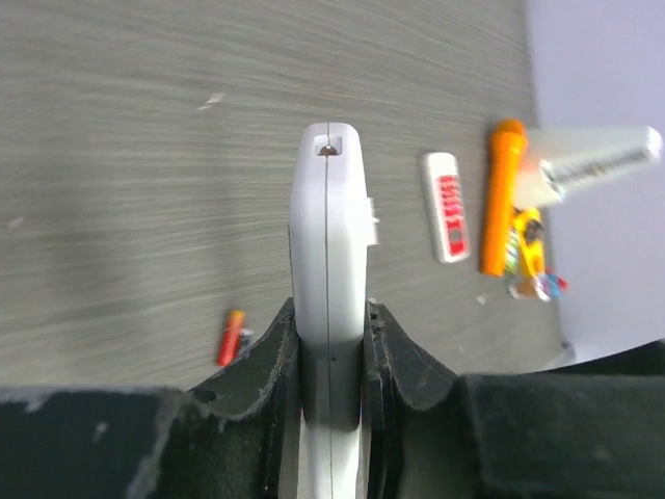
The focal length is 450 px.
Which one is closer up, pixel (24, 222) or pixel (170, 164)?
pixel (24, 222)
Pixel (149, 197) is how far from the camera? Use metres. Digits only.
0.311
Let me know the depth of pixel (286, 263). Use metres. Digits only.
0.388
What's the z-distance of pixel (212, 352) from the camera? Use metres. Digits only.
0.335
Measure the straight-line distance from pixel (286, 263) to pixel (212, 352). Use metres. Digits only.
0.097
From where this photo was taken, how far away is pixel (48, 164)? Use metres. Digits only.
0.271
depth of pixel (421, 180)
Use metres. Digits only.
0.538
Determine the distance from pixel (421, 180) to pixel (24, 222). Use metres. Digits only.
0.403
